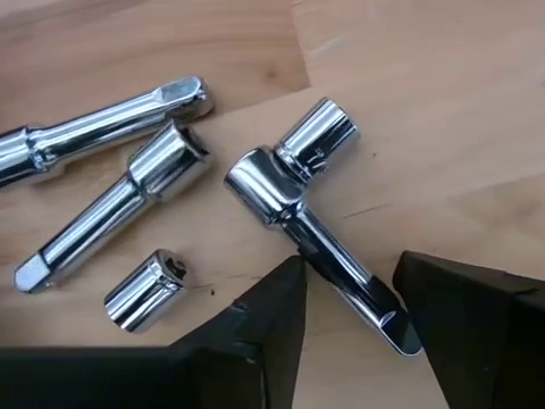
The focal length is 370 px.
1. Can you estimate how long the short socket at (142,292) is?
2.5 cm
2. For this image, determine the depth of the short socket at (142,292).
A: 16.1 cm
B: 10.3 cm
B
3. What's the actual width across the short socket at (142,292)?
1.4 cm
